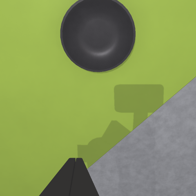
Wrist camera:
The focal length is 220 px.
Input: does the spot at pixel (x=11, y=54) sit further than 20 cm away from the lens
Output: yes
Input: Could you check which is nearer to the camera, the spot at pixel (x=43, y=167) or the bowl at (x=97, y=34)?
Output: bowl at (x=97, y=34)
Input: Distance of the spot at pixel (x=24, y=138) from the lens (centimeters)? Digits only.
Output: 41.5
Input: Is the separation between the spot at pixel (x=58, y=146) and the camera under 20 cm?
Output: no
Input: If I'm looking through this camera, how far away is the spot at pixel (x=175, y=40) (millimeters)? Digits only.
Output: 334
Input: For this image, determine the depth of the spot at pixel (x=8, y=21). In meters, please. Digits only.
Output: 0.320
